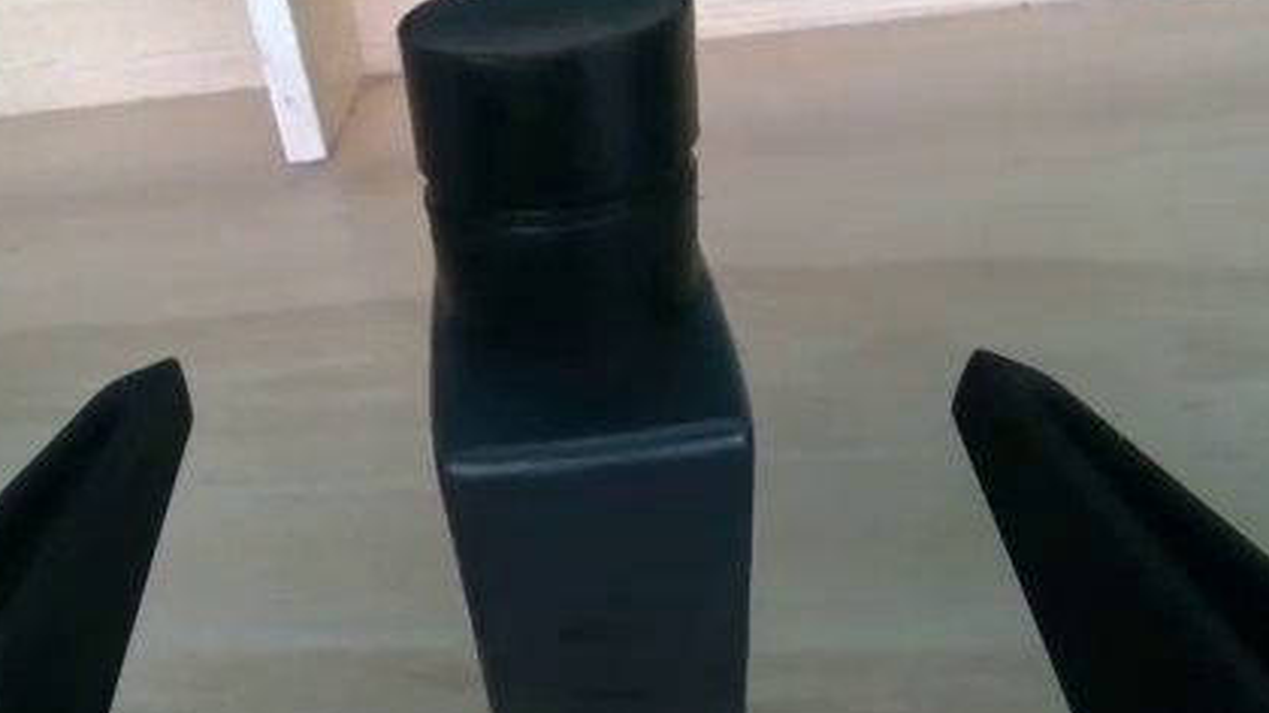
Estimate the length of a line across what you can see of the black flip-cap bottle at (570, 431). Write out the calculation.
True span ≈ 3.3 cm
Opposite edges: (433, 448), (748, 409)
Span in the image = √((748 − 433)² + (448 − 409)²) = 317 px
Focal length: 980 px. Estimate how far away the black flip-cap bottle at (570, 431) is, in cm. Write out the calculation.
Depth = focal length × true span ÷ span in the image = 980 × 3.3 ÷ 317 = 10.2 cm
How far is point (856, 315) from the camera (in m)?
0.304
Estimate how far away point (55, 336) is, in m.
0.353
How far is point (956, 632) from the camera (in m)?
0.214
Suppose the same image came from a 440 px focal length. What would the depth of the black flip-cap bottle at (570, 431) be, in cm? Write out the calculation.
Depth = focal length × true span ÷ span in the image = 440 × 3.3 ÷ 317 = 4.6 cm
